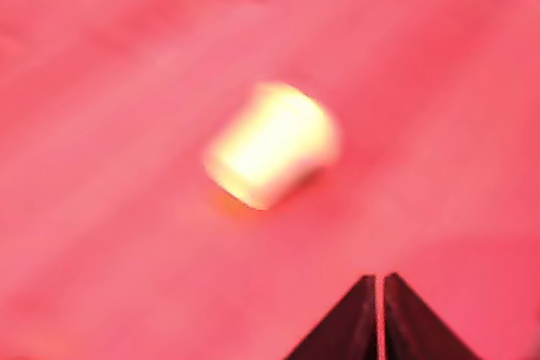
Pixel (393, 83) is 0.0 inches above the work surface.
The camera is 8.4 inches above the work surface.
